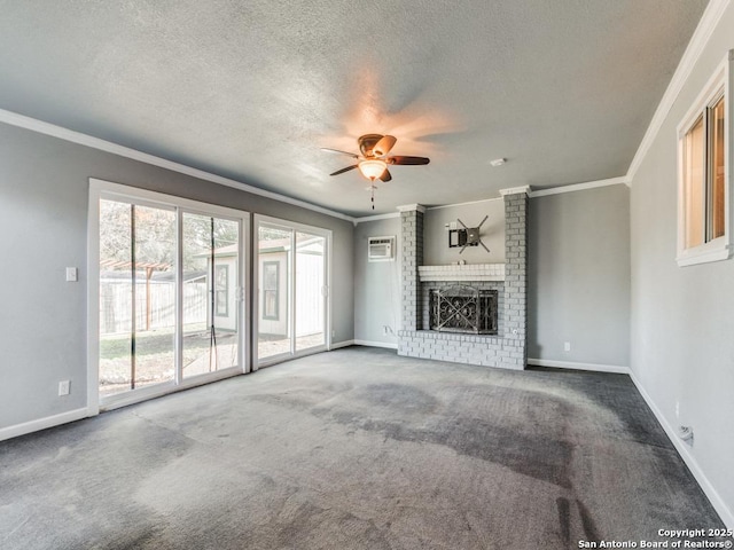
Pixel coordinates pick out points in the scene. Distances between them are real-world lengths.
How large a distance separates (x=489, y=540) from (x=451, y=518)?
22cm

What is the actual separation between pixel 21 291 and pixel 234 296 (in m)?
2.21

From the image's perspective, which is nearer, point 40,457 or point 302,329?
point 40,457

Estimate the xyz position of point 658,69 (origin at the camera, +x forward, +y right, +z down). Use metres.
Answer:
(2.38, 1.96, -1.38)

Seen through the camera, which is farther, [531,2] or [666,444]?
[666,444]

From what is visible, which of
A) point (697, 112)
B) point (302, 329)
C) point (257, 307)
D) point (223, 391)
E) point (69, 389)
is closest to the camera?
point (697, 112)

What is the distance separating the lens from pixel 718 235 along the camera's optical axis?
76.9 inches

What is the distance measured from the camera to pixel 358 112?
294 cm

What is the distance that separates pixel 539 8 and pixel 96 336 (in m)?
4.38

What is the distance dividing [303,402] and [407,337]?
2809mm

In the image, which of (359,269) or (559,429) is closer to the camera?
(559,429)

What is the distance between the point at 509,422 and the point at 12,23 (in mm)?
4418

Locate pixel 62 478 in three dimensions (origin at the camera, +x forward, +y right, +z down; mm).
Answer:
(2332, -2002, 1338)

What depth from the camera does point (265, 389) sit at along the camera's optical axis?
14.0ft

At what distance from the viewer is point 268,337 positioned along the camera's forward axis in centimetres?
559

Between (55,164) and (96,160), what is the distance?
1.13 feet

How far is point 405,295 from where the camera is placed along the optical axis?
643 centimetres

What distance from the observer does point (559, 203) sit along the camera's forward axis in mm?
5324

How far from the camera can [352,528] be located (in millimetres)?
1839

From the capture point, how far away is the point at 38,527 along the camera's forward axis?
1865mm

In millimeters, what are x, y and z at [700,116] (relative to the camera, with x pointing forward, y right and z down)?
(2209, 2075, -989)

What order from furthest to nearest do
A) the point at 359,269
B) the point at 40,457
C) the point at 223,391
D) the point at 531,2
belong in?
the point at 359,269 → the point at 223,391 → the point at 40,457 → the point at 531,2

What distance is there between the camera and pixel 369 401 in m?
3.81
